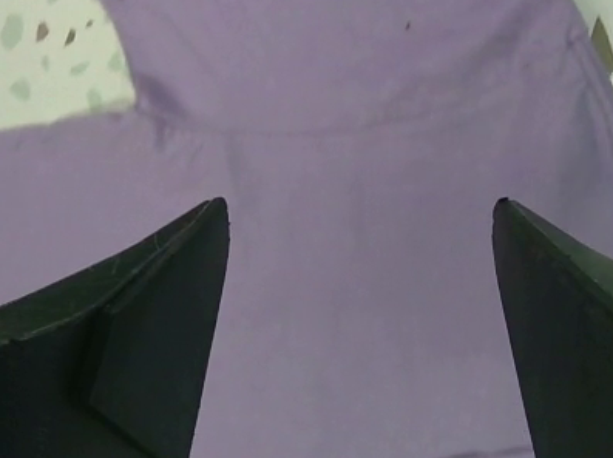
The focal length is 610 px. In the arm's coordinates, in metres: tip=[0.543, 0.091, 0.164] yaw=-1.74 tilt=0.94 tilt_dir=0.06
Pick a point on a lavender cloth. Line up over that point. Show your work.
Lavender cloth: at (360, 68)
Where the gripper would land: (452, 189)
Offset right in the image ≈ -0.044 m
Offset up in the image ≈ 0.058 m
Image right, in the arm's axes = (cos(yaw), sin(yaw)) = (cos(-1.74), sin(-1.74)) = (-0.168, -0.986)
Image up, in the arm's axes = (-sin(yaw), cos(yaw)) = (0.986, -0.168)
Move = offset right × image right + offset up × image up = -0.044 × (-0.168, -0.986) + 0.058 × (0.986, -0.168) = (0.065, 0.034) m
New position = tip + move = (0.543, 0.091) + (0.065, 0.034) = (0.608, 0.125) m
Distance to move = √(0.065² + 0.034²) = 0.073 m
Lined up already (within 0.02 m)? 0.073 ≥ 0.02, so no
